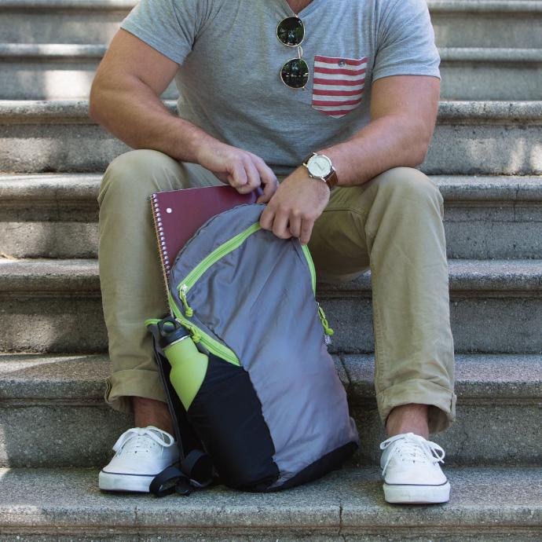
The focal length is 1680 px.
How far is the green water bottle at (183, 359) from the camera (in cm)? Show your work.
Edges: (164, 320), (187, 411)
Actual size ≈ 14.9 cm
Size in the image = √((187 − 164)² + (411 − 320)²) = 94 px
Distance = focal length × actual size ÷ size in the image = 1680 × 14.9 ÷ 94 = 266.3 cm
